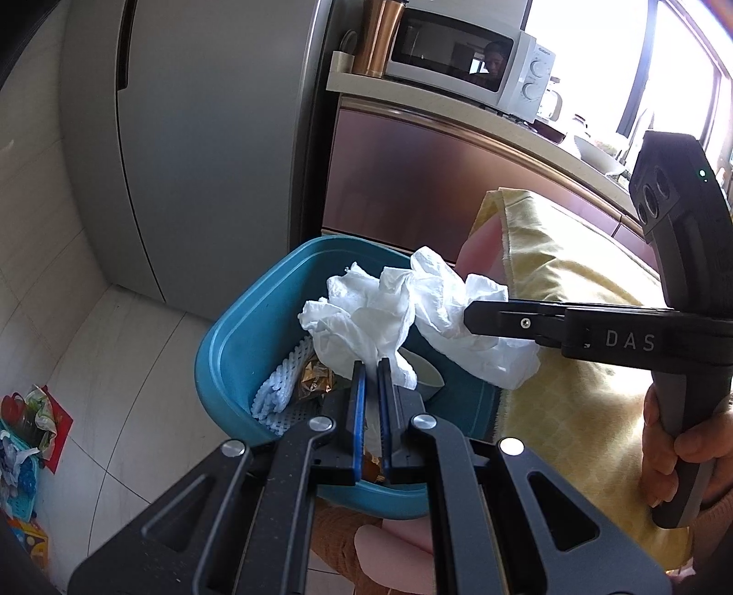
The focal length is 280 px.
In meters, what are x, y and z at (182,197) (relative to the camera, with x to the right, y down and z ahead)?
(-0.439, -0.232, 0.528)

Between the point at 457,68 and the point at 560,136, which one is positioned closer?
the point at 457,68

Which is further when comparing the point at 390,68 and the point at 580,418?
the point at 390,68

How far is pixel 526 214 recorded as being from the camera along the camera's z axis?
0.297 meters

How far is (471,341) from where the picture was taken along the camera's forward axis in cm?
15.0

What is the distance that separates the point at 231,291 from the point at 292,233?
0.294 m

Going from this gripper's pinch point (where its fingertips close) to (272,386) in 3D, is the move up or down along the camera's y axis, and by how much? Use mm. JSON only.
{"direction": "down", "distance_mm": 45}

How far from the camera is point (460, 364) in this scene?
156 millimetres

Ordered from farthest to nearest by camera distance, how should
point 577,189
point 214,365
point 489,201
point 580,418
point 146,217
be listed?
point 146,217, point 577,189, point 489,201, point 214,365, point 580,418

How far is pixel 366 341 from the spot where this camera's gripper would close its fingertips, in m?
0.014

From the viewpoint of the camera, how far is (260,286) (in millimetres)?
197

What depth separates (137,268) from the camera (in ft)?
2.428

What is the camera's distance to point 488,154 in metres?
0.473

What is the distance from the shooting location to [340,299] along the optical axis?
15.7cm

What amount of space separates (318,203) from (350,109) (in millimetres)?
247

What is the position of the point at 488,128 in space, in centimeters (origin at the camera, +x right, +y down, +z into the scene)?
(22.8, -32.0, 43.4)

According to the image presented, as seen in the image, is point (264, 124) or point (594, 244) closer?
point (594, 244)

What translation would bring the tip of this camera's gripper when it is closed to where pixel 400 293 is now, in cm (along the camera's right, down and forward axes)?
(1.6, -3.6, 1.3)

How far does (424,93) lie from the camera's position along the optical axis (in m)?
0.411

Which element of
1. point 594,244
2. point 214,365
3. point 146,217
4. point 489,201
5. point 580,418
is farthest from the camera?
point 146,217

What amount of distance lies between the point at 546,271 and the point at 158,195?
78.4cm

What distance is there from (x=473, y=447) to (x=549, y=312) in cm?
7.6

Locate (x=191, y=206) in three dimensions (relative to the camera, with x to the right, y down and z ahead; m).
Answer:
(-0.419, -0.211, 0.544)

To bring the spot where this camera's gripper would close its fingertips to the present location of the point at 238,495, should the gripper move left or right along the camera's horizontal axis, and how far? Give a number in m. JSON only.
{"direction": "left", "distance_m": 0.033}

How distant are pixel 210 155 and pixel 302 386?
49.7cm

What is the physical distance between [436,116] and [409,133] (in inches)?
2.55

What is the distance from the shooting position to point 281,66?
33.0cm
